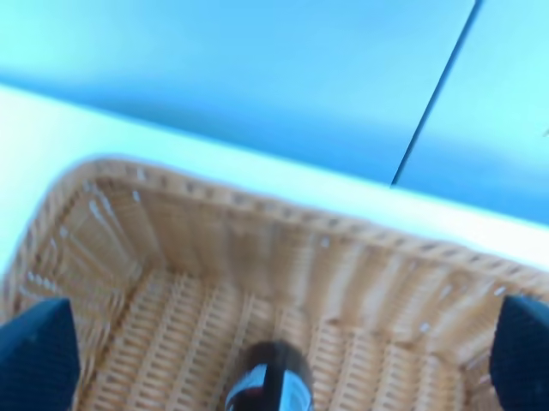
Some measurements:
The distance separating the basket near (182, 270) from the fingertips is 0.227 m.
